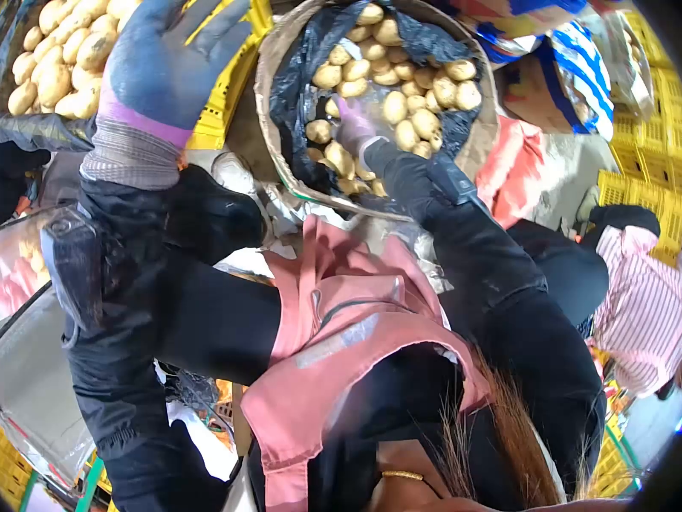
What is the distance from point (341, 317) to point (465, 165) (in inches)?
16.20

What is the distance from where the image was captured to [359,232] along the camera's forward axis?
723 mm

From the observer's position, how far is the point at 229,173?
56.8 cm

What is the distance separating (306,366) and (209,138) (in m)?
0.520

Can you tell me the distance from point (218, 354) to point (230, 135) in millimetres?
541

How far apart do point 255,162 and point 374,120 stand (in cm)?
33.2

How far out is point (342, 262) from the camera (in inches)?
27.69

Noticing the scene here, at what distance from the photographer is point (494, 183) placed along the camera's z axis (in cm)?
40.8

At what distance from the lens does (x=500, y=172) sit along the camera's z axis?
16.18 inches

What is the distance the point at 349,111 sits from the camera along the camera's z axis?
1.620ft

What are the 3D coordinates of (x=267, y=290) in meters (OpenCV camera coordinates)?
(-0.116, 0.056, 0.402)

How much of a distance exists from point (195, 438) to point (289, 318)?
48.9cm

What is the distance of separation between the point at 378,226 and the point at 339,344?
1.679 ft

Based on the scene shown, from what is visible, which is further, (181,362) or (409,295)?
(409,295)

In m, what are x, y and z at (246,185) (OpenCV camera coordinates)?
(-0.224, -0.167, 0.580)

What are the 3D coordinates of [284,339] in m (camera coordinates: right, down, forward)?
(-0.081, 0.123, 0.363)

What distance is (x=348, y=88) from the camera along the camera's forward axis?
53.7cm

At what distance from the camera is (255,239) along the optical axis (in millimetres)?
584

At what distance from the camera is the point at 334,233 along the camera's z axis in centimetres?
70.4
